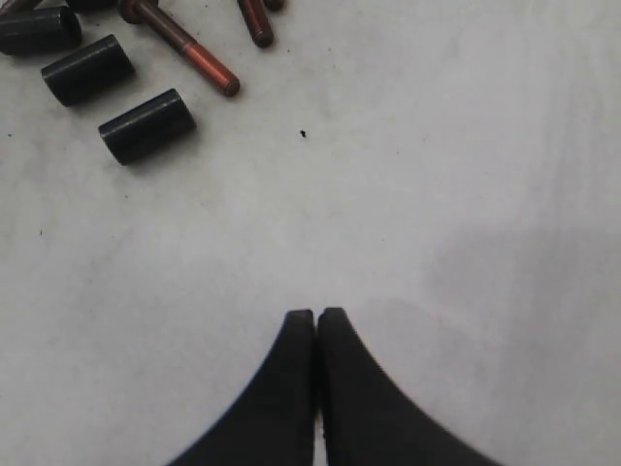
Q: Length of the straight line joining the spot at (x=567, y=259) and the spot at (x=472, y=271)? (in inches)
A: Looks like 1.3 inches.
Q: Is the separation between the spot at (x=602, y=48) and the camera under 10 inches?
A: Yes.
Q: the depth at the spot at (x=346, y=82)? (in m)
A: Roughly 0.204 meters.
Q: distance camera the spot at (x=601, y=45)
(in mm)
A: The spot at (x=601, y=45) sits about 196 millimeters away.
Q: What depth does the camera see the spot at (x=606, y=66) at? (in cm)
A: About 19.2 centimeters.
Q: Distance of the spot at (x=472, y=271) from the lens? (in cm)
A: Maybe 16.6 centimeters.
